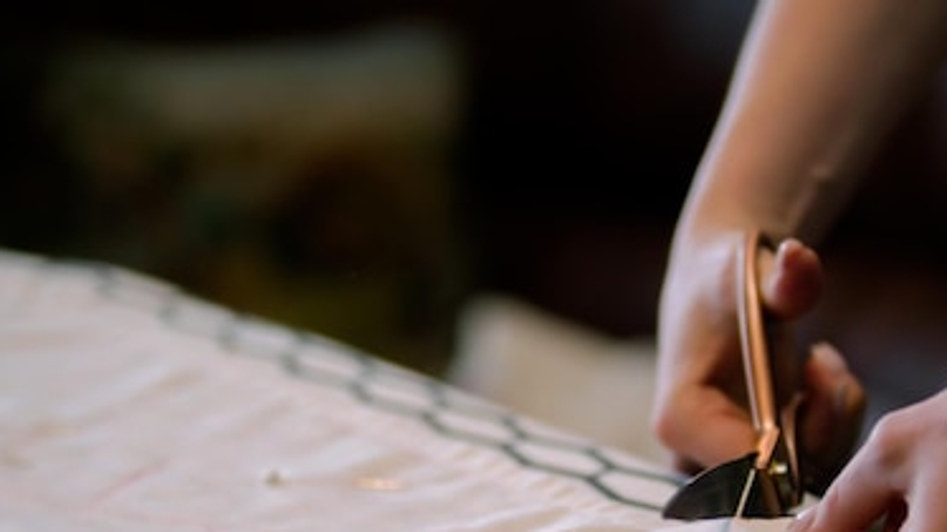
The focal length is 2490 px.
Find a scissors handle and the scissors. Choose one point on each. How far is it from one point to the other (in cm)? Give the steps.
Scissors handle: at (758, 355), depth: about 113.8 cm
Scissors: at (771, 439), depth: about 110.3 cm
Difference in the image plane: about 3.8 cm
Depth difference = 113.8 - 110.3 = 3.5 cm
Straight-line distance = sqrt(difference in the image plane^2 + depth difference^2) = sqrt(3.8^2 + 3.5^2) = 5.2 cm
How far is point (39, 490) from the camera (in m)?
1.147
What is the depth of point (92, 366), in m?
1.313
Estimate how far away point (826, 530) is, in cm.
101.4
